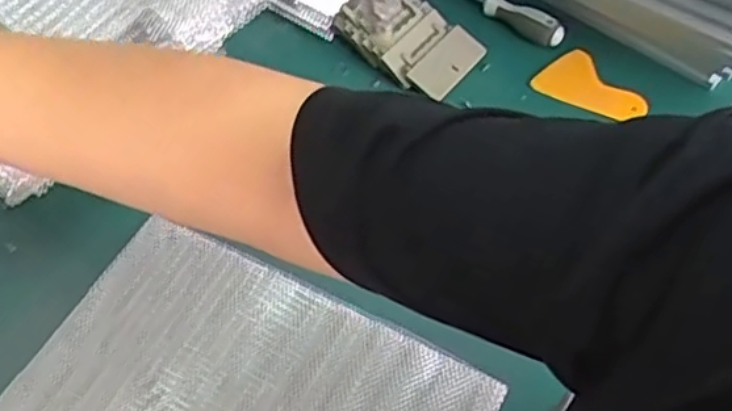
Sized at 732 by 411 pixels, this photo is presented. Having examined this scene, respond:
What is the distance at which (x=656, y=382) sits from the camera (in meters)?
0.256

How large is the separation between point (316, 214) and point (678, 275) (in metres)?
0.164

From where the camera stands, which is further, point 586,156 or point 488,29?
point 488,29

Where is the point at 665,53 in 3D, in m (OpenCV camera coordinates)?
(0.281, -0.143, 0.695)

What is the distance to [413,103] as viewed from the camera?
35.7cm

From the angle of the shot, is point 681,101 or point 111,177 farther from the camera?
point 681,101

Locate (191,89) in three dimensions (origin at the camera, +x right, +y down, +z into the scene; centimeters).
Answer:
(-8.7, -5.7, 36.8)

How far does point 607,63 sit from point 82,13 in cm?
49.0

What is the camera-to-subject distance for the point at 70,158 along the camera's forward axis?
1.255 ft

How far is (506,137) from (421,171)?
0.040 meters

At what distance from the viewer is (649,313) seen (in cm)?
25.5

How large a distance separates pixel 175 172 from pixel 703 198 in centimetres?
24.2

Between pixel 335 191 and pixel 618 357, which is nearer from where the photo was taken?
pixel 618 357

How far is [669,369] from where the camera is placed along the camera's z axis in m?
0.251

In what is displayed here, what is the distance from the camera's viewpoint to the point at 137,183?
0.381 meters

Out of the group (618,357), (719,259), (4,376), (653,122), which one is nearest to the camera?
(719,259)

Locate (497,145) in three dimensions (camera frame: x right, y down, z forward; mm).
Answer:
(57, -26, 324)

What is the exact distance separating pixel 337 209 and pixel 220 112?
77mm

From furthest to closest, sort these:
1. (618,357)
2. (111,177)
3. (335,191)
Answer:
(111,177)
(335,191)
(618,357)

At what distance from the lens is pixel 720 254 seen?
0.237 meters

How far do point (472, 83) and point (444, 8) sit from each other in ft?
0.309

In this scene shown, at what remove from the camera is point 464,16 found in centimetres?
74.9

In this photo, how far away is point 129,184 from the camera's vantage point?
38.2 cm
